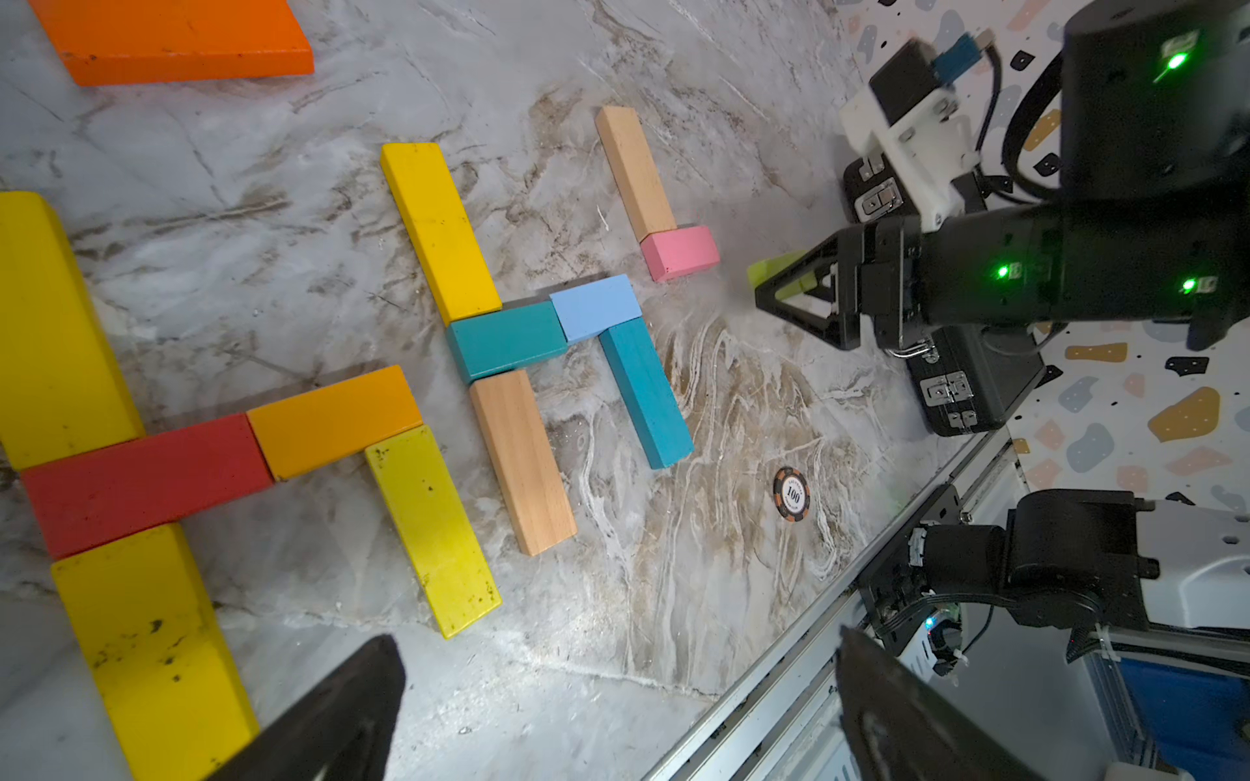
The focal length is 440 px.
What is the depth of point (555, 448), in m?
0.256
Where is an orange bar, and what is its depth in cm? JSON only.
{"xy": [124, 41], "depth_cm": 17.9}
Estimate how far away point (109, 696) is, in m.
0.144
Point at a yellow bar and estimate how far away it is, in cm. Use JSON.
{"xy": [132, 587], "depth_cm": 15.1}
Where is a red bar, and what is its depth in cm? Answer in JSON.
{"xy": [101, 494], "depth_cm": 15.1}
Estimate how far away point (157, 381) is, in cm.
17.4
